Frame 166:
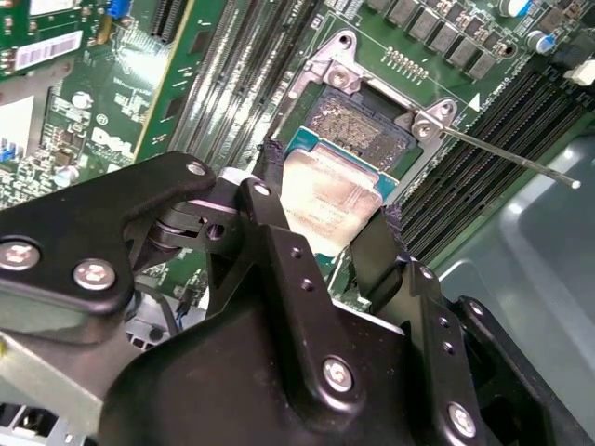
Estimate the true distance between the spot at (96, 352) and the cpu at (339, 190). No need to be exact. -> 0.10 metres
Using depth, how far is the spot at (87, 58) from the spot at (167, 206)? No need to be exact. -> 0.12 metres
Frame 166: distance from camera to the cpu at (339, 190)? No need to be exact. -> 0.14 metres
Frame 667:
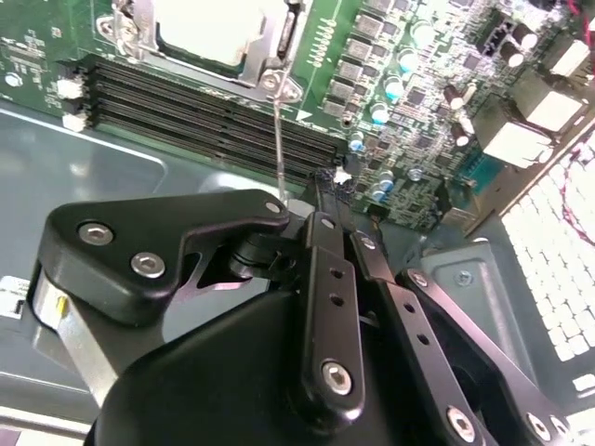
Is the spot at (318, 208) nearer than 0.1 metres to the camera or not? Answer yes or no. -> no
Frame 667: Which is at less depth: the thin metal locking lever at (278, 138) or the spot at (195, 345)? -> the spot at (195, 345)
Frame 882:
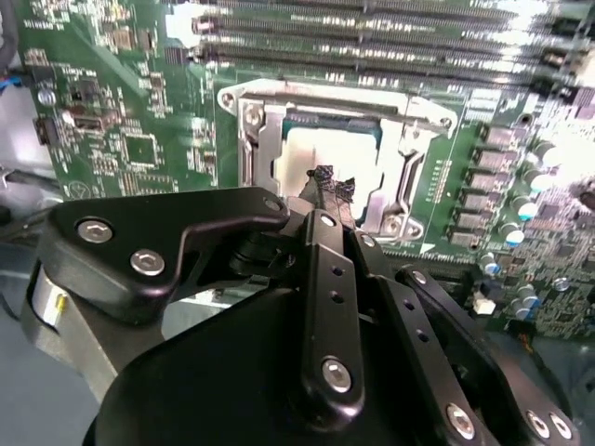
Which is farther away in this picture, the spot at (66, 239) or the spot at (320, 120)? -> the spot at (320, 120)
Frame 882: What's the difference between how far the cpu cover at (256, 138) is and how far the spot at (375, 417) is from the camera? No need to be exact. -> 0.10 metres
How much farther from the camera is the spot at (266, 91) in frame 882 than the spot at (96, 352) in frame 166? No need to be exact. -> 0.10 metres
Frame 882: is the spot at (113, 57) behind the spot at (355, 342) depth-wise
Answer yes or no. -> yes
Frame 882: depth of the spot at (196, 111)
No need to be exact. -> 0.17 metres
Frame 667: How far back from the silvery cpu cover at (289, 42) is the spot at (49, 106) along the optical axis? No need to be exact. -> 0.04 metres
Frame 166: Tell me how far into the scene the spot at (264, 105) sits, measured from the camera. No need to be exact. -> 0.17 metres
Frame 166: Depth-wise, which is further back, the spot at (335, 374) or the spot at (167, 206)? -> the spot at (167, 206)
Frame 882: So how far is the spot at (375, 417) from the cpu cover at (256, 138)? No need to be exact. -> 0.13 metres
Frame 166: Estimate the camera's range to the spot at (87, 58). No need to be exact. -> 0.16 metres
